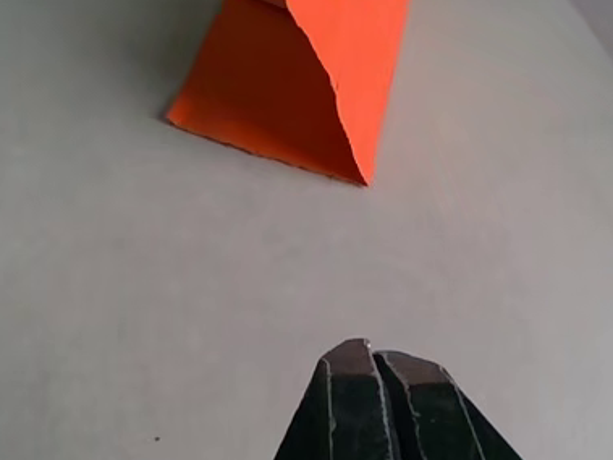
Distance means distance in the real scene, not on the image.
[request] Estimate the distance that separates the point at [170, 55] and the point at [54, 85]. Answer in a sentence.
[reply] The distance of the point at [170, 55] from the point at [54, 85] is about 0.04 meters.
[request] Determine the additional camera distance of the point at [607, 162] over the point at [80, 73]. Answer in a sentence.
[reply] The camera's distance to the point at [607, 162] is greater than its distance to the point at [80, 73] by 0.05 meters.
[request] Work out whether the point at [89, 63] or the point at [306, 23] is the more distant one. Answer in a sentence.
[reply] Between the point at [89, 63] and the point at [306, 23], the greater distance from the camera belongs to the point at [89, 63].
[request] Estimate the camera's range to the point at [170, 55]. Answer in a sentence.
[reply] The point at [170, 55] lies at roughly 0.24 meters from the camera.
